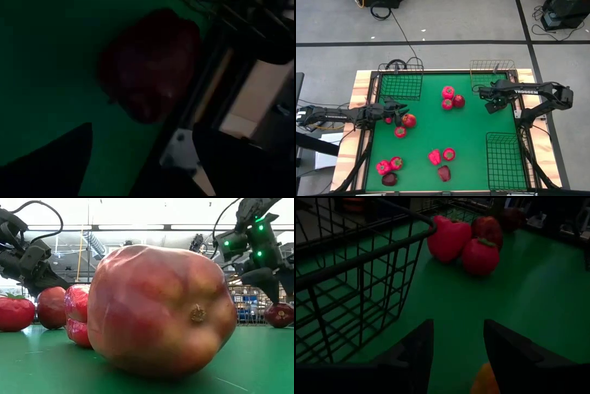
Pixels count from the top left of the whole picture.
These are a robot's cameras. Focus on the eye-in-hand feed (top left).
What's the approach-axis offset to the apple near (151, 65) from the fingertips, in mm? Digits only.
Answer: 36
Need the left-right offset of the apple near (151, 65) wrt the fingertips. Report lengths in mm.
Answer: 7 right
